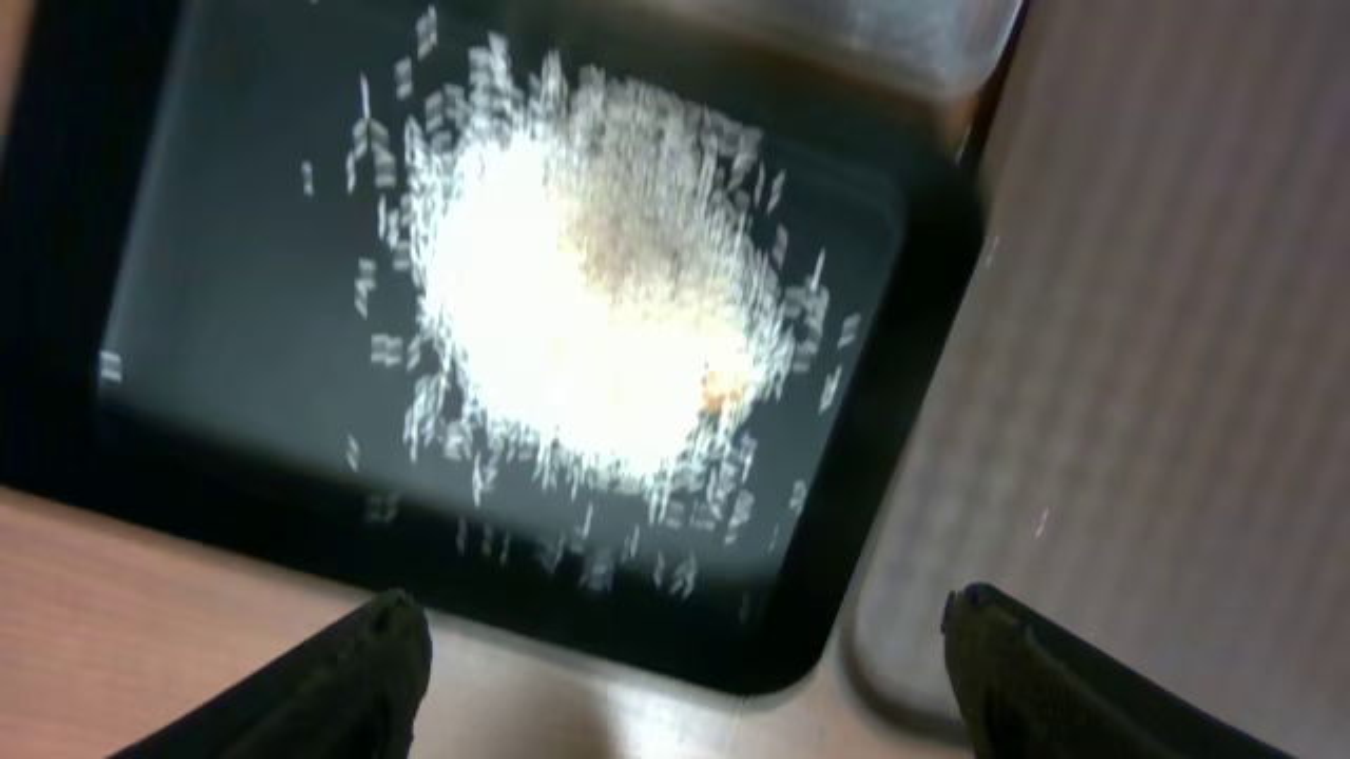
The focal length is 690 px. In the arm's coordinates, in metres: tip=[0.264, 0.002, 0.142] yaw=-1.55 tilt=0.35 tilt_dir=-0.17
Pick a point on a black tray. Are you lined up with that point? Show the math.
Black tray: pixel (171, 85)
Where the gripper would land: (647, 428)
Offset right in the image ≈ -0.155 m
Offset up in the image ≈ 0.112 m
Image right, in the arm's axes = (cos(yaw), sin(yaw)) = (cos(-1.55), sin(-1.55)) = (0.021, -1.000)
Image up, in the arm's axes = (-sin(yaw), cos(yaw)) = (1.000, 0.021)
Move = offset right × image right + offset up × image up = -0.155 × (0.021, -1.000) + 0.112 × (1.000, 0.021) = (0.109, 0.157) m
Goal = tip + move = (0.264, 0.002) + (0.109, 0.157) = (0.373, 0.159) m
Length of the move = √(0.109² + 0.157²) = 0.191 m
Lined up (within 0.02 m)? 0.191 ≥ 0.02, so no
